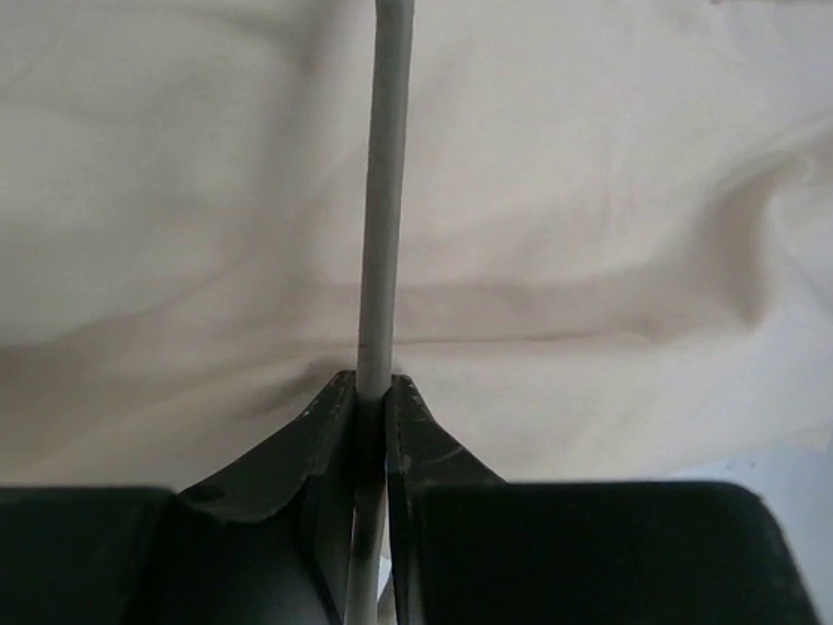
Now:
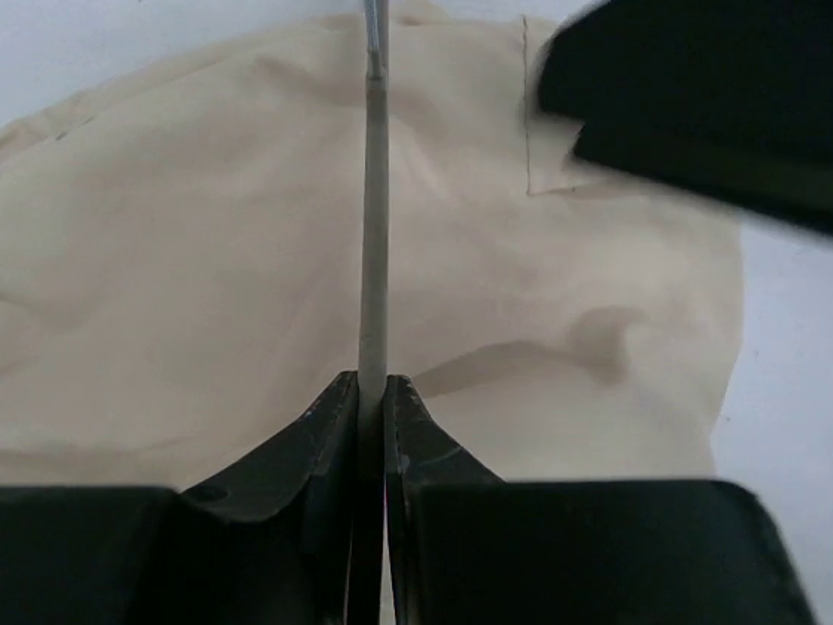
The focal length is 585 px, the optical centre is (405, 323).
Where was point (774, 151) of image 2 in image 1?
moved
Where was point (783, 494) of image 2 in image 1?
hidden
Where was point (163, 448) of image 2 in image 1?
[47, 459]
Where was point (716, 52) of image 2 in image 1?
moved
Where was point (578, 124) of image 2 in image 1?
moved
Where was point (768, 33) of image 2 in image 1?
moved
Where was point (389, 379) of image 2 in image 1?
on the gripper
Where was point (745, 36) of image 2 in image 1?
moved
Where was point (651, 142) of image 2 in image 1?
moved
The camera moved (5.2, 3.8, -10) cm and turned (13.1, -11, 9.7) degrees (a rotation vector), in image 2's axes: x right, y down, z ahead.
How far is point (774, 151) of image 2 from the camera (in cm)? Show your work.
Match in image 1: it moved, so can't triangulate
Estimated depth ≈ 7.7 cm
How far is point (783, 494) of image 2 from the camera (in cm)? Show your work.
Match in image 1: hidden, so can't triangulate
Estimated depth ≈ 32.6 cm
